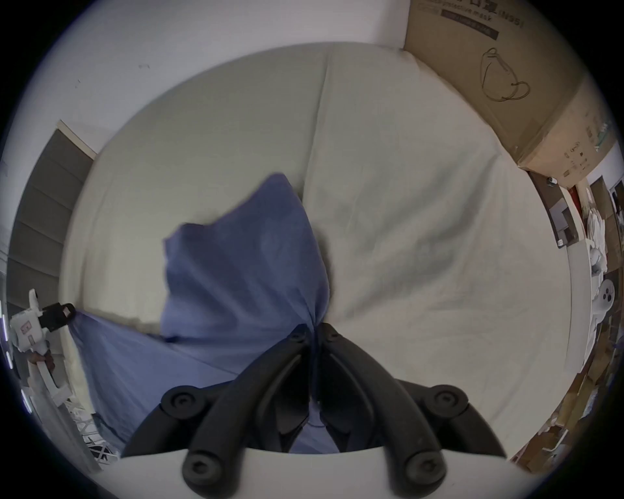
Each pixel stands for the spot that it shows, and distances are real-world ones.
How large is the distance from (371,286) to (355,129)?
0.182 meters

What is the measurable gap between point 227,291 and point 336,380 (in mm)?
131

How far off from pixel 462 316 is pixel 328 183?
0.183 metres

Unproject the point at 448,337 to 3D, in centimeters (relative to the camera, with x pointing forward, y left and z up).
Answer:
(12.5, -12.4, -7.9)

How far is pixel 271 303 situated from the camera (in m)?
0.159

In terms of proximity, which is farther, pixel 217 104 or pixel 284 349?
pixel 217 104

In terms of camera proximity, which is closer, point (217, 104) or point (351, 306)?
point (351, 306)

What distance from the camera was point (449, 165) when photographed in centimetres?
16.9

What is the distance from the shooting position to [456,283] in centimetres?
13.6

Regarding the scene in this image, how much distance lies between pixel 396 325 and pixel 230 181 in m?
0.217

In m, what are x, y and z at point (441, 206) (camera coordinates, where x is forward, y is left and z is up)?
(0.156, -0.133, 0.044)

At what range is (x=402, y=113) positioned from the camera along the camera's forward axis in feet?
0.646

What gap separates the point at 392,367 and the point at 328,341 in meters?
0.091

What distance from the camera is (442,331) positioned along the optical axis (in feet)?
0.418

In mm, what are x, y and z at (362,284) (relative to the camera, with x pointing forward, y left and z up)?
(145, -41, -28)

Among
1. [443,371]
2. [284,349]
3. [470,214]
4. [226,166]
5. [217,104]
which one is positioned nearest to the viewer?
[284,349]

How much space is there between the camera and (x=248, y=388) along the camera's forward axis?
0.049 meters

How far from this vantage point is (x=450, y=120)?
0.638ft

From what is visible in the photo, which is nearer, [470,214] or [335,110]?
[470,214]

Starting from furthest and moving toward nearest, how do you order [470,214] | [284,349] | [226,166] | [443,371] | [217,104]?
[217,104] → [226,166] → [470,214] → [443,371] → [284,349]

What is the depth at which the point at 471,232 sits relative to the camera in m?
0.147

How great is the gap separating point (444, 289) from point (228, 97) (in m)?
0.437

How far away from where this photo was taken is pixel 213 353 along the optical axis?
0.526ft
